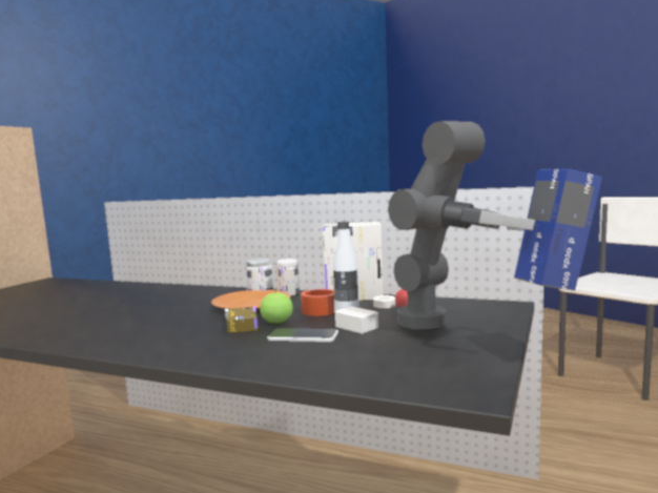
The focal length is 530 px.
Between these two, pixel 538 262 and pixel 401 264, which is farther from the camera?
pixel 401 264

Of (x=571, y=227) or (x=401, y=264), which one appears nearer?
(x=571, y=227)

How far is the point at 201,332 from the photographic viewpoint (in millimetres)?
1213

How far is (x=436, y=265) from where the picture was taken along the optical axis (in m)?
1.16

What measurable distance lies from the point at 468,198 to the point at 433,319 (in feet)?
2.27

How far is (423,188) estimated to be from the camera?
107.0 cm

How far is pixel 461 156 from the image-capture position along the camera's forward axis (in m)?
1.05

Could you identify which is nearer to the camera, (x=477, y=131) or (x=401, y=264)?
(x=477, y=131)

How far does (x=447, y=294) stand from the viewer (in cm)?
180.0

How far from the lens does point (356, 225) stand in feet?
4.71

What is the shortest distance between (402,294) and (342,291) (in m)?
0.15

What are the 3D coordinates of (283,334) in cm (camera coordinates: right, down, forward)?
(-9.9, 19.3, 114.2)

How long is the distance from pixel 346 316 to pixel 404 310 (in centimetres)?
13.2

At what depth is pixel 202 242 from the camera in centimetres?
217.1

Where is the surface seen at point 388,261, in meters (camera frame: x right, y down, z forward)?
(0.209, 0.053, 1.865)

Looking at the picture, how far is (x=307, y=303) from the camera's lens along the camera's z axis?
4.344 ft

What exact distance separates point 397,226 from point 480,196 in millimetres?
718
